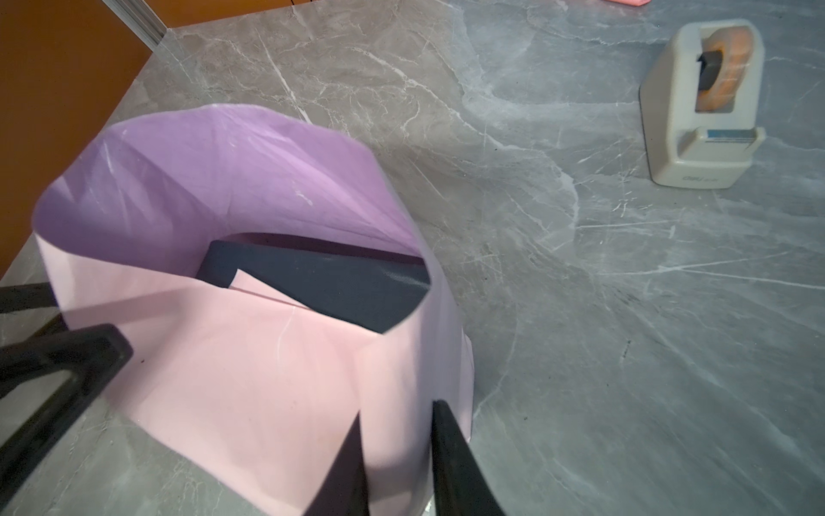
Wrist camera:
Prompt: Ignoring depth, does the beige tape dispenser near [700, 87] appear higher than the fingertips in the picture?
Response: Yes.

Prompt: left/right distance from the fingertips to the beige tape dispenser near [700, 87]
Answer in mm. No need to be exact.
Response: Approximately 228 mm to the right.

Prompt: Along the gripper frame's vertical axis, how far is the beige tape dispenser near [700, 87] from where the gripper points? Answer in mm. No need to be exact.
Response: Looks like 92 mm up.

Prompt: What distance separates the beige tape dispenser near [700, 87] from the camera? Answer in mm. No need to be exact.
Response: 218 mm or so.

